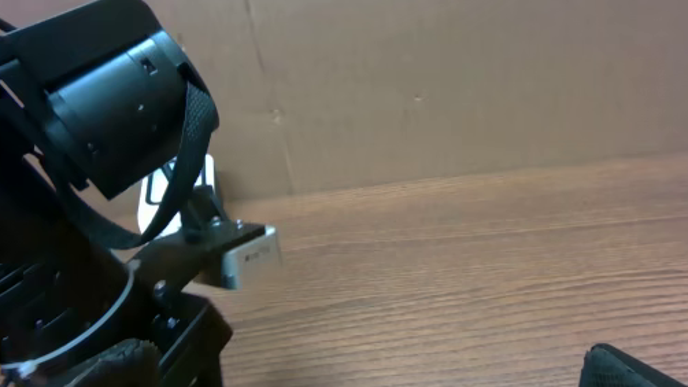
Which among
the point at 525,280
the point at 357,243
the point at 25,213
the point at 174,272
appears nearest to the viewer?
the point at 25,213

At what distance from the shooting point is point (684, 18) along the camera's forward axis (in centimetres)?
49.9

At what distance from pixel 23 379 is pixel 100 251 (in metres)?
0.055

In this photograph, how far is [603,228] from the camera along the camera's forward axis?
0.437 meters

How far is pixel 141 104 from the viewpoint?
17.4 cm

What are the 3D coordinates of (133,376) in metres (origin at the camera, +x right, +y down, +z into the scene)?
(-0.042, 0.036, 0.090)

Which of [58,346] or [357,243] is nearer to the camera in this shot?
[58,346]

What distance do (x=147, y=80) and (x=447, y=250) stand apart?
351 mm

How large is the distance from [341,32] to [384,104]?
4.16 inches

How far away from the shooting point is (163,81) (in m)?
0.177

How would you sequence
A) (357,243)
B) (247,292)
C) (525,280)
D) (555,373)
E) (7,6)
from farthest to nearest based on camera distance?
(7,6)
(357,243)
(247,292)
(525,280)
(555,373)

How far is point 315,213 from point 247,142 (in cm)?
14.8

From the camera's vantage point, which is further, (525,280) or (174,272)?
(525,280)

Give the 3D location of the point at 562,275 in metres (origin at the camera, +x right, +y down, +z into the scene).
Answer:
(0.196, 0.073, 0.385)

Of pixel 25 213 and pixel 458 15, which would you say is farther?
pixel 458 15

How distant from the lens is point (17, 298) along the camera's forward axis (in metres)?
0.167

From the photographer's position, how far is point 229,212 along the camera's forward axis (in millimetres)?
647

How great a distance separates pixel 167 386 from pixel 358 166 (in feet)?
1.536

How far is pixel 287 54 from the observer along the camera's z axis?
22.72 inches

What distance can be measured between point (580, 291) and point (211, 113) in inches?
12.96

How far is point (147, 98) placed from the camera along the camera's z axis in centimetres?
17.5

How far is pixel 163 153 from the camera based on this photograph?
18.7 cm

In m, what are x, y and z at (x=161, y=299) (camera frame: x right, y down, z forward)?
(-0.086, 0.050, 0.215)
